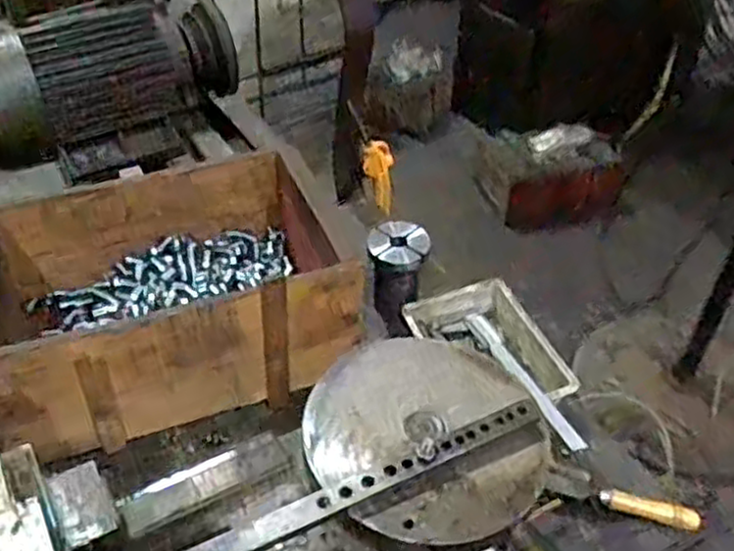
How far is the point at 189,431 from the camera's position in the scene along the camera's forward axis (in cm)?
74.3

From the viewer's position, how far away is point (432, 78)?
245.3cm

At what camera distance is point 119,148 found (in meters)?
0.990

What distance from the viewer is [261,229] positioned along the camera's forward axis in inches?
35.34

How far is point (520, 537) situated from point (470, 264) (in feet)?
6.488

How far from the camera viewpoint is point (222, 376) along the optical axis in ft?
2.377

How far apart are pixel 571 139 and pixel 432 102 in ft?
1.730

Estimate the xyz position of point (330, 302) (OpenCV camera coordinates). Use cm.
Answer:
(-3.6, 2.6, 73.0)

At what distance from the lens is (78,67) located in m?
0.929

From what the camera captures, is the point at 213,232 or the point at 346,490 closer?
the point at 346,490

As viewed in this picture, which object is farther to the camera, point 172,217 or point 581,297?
point 581,297

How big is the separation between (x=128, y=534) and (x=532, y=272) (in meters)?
1.922

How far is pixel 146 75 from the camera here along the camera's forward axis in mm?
963

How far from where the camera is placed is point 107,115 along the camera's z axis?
3.169 ft

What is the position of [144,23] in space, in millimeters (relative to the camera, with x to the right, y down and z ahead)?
(-284, -322, 939)

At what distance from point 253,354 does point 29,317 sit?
294 millimetres

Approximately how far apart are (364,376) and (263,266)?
28.8cm

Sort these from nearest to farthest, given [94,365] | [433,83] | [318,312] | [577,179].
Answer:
[94,365] < [318,312] < [577,179] < [433,83]

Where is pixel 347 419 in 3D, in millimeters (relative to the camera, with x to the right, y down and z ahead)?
(-16, 114, 589)

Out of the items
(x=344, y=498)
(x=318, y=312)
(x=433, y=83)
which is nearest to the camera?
(x=344, y=498)

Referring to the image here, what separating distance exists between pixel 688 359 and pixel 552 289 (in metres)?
0.614

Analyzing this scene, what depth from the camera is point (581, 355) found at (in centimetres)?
184.0

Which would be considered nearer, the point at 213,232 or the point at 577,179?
the point at 213,232
